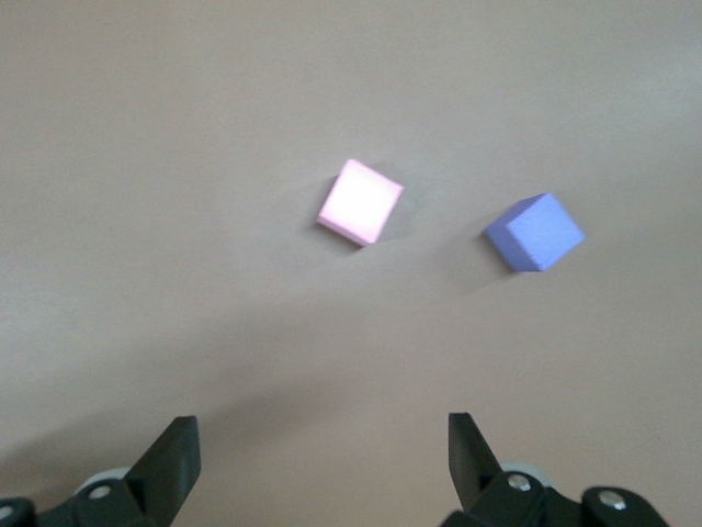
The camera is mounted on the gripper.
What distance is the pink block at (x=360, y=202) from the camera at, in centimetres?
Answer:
41.0 cm
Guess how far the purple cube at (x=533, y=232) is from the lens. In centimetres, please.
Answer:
42.9 cm
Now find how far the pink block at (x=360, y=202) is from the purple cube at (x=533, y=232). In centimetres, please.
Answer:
17.9 cm
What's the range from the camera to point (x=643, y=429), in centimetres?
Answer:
51.0 cm
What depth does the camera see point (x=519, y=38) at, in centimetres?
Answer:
48.7 cm
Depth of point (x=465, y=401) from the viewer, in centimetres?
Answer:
48.5 cm
